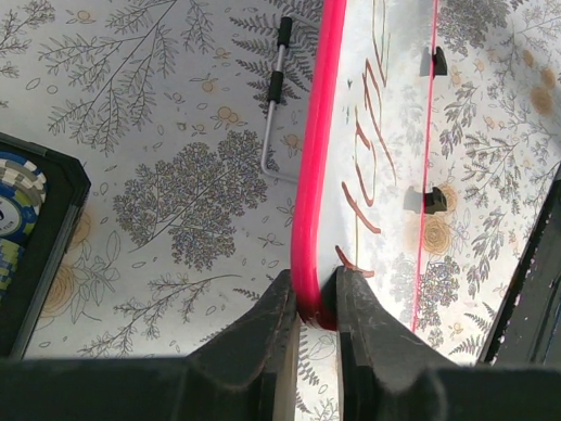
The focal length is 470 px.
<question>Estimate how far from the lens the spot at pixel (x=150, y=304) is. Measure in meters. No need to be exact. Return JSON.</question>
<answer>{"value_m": 0.33}</answer>
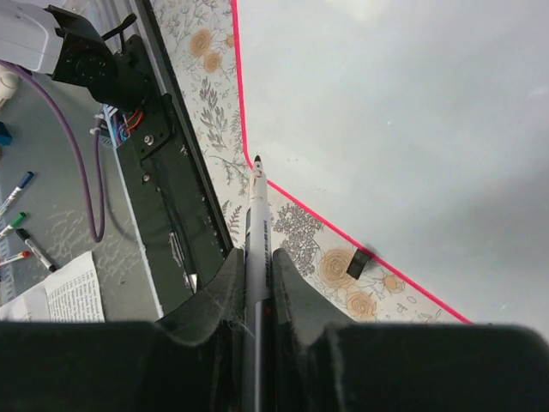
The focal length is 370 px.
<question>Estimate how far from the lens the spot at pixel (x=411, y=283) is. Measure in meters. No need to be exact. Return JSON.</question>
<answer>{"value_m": 0.32}</answer>
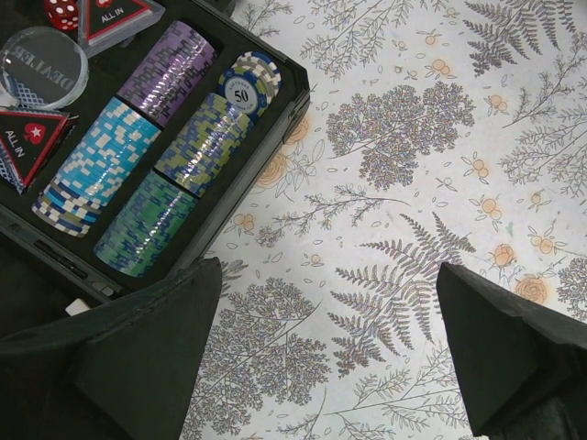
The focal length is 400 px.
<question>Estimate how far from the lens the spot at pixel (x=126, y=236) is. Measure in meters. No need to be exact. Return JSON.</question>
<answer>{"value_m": 0.27}</answer>
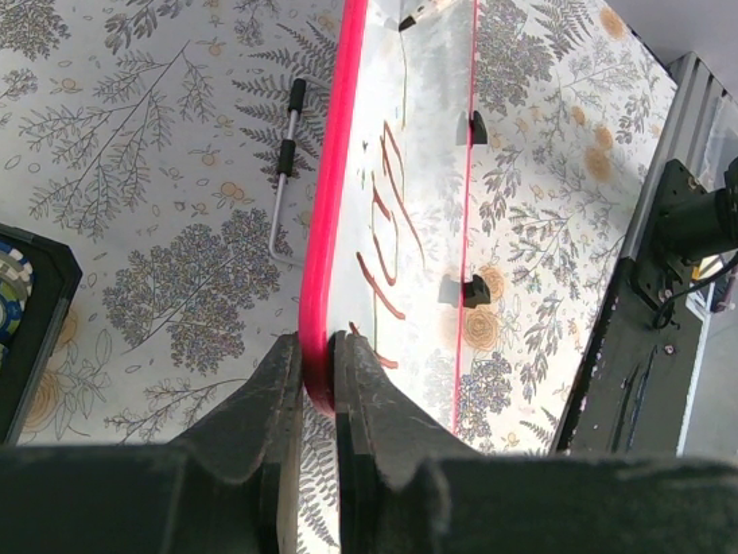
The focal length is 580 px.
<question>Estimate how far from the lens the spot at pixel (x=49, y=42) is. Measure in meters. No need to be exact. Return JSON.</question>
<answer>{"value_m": 0.35}</answer>
